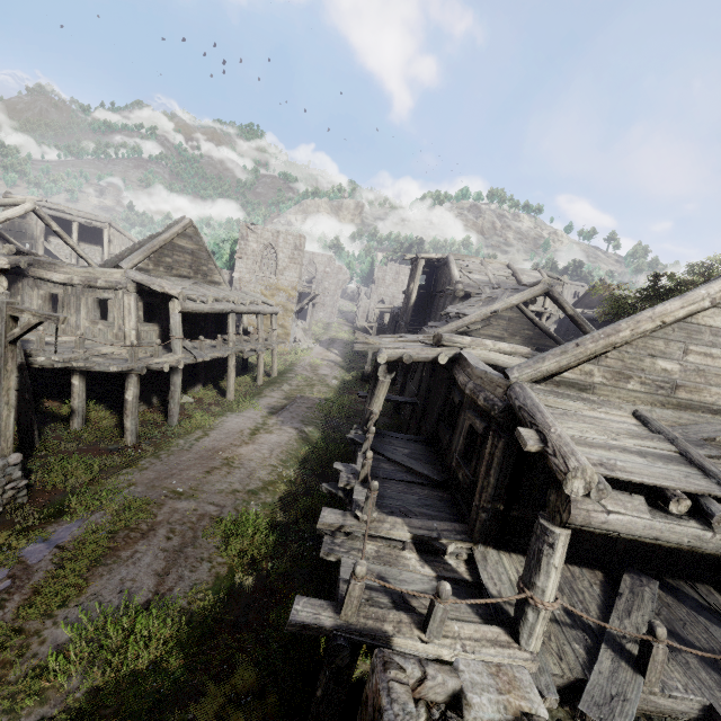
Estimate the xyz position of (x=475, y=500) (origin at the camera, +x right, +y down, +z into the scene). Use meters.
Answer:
(2.17, 2.63, 6.76)

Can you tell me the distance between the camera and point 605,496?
15.1 feet

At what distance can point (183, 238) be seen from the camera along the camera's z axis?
18.0 meters

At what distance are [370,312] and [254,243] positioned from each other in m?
28.1

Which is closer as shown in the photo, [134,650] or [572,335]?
[134,650]

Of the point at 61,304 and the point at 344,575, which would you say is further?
the point at 61,304

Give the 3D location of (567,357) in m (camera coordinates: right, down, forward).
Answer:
(3.85, -0.05, 6.71)

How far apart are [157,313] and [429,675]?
17.3 m

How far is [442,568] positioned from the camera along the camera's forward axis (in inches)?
248

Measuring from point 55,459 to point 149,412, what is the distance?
4.74m

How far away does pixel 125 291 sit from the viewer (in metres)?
14.6

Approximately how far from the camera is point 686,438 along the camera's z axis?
5852mm

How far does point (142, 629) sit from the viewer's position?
5.41 metres

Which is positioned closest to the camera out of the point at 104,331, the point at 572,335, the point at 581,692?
the point at 581,692

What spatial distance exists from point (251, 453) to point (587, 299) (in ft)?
122

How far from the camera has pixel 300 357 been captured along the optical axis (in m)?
33.9

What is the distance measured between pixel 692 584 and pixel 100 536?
11.9 m

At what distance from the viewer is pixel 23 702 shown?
470 centimetres

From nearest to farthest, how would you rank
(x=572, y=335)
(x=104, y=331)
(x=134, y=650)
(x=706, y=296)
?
1. (x=134, y=650)
2. (x=706, y=296)
3. (x=104, y=331)
4. (x=572, y=335)

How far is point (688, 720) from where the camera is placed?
465cm

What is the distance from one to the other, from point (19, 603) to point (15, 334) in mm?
5250

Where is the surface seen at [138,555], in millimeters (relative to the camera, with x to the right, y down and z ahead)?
(-4619, 4058, 7484)

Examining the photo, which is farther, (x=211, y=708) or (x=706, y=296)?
(x=706, y=296)
